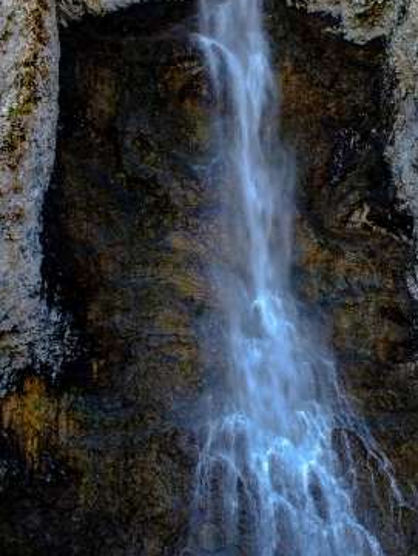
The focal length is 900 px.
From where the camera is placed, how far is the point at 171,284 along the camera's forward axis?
24317 mm

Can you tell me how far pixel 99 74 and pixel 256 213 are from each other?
590 centimetres

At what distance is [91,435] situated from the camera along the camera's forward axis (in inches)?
877

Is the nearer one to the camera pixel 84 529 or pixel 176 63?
pixel 84 529

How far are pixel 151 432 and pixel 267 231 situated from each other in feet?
21.7

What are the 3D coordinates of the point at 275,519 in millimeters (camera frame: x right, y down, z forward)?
(1563, 5548, 21377)

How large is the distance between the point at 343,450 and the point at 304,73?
1128cm

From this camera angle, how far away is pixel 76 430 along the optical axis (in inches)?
875

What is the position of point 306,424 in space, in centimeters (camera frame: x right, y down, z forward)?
(246, 365, 2294)

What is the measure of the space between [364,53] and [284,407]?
1082 centimetres

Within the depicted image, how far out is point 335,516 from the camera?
21.5 m

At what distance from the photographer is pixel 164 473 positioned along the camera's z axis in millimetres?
22116

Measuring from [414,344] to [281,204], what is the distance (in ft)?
18.2

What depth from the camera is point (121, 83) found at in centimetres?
2549

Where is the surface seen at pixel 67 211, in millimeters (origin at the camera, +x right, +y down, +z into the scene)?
(-3605, -1722, 23410)

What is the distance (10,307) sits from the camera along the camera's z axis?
2128 centimetres

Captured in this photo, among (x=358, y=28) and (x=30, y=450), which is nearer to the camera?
(x=30, y=450)

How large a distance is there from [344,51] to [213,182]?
5.75m

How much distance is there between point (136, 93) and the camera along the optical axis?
84.2 feet

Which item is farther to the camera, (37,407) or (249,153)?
(249,153)

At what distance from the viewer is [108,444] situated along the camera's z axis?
22263 millimetres
